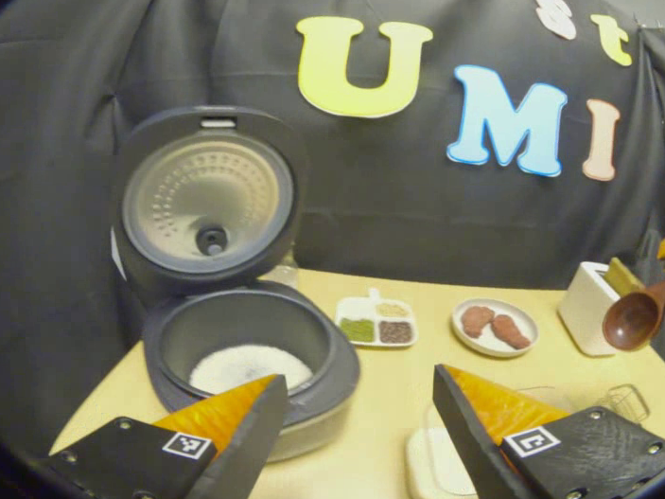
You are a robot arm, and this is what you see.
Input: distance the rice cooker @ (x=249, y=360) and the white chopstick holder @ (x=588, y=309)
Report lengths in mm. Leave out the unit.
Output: 712
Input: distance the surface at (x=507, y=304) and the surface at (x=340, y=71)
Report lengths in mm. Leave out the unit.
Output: 810
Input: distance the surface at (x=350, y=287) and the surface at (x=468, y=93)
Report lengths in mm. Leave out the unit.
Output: 674
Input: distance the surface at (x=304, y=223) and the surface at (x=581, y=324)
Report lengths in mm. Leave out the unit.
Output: 784
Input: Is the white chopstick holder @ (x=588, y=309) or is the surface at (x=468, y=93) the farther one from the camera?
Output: surface at (x=468, y=93)
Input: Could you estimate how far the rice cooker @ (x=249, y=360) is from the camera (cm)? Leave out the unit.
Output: 42.7
